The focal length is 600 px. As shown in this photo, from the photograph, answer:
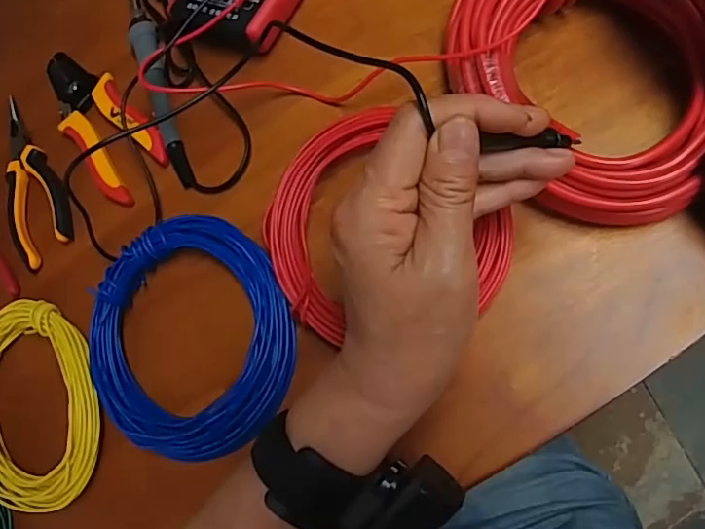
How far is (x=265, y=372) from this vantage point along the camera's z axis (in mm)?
317

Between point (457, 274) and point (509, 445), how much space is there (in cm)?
12.6

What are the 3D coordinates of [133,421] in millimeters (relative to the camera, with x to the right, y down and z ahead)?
(-133, 93, 333)

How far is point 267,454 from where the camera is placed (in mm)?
247

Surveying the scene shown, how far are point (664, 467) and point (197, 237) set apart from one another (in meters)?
0.92

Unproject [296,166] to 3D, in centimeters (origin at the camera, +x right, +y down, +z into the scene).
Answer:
(-3.2, -5.4, 33.1)

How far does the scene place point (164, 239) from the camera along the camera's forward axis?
1.138ft

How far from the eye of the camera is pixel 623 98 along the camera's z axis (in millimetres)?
313

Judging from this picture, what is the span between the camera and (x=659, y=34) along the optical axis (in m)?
0.32

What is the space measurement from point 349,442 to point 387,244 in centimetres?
8.5

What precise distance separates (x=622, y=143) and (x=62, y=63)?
16.54 inches

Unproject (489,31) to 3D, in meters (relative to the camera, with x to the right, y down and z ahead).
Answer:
(0.073, -0.129, 0.306)

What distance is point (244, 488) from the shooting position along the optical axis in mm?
253

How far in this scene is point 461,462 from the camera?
0.29 meters

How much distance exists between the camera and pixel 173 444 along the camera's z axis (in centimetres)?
31.5

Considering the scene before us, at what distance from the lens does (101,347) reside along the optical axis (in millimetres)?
347

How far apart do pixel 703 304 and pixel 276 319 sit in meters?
0.23
